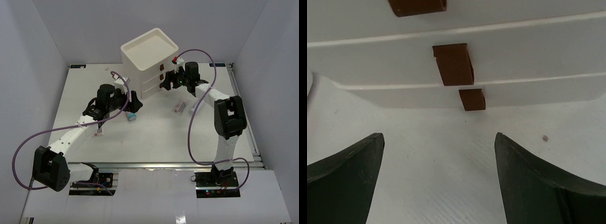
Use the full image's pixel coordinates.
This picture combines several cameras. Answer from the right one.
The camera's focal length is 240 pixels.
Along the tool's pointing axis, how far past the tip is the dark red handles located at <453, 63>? 1.3in forward.
